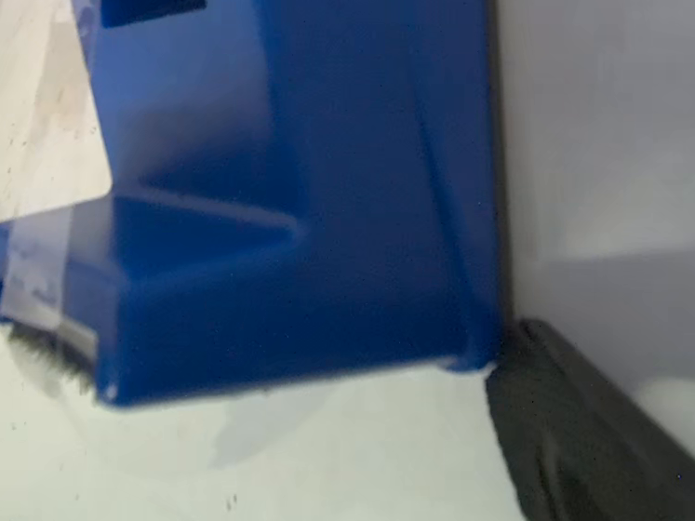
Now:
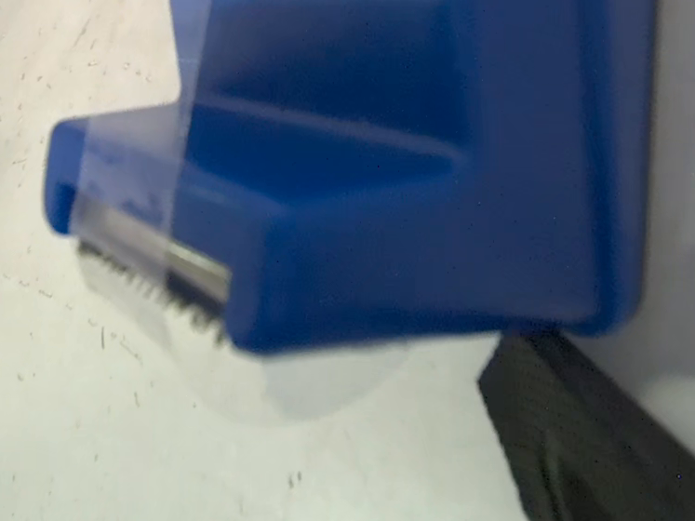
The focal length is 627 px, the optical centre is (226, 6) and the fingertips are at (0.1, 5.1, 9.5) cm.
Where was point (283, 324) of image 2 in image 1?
[135, 381]
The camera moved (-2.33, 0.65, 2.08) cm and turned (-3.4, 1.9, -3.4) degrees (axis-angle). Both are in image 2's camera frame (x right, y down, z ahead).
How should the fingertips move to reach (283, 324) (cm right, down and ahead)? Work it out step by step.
Same point in image 1: (135, 381)
Lens distortion: small
Without the rotation = (135, 381) rotated by (3.4, -1.9, 3.4) degrees = (97, 328)
Shift in x = 97 - 283 = -186 px
Pixels from centre = 97 - 226 = -129 px
Depth = (focal length · move right - pixels from centre · move ahead) / shift = (627 · (-2.33) - (-129) · 2.08) / (-186) = (-1460.91 - (-268.32)) / (-186) = -1192.59 / (-186) = 6.4 cm
Right of the camera ≈ 0.6 cm
Down from the camera ≈ 3.0 cm
Offset = (right, down, depth) - fingertips = (0.6, 3.0, 6.4) - (0.1, 5.1, 9.5) = (0.5, -2.1, -3.1) cm
Is that point where the fingertips would close? no
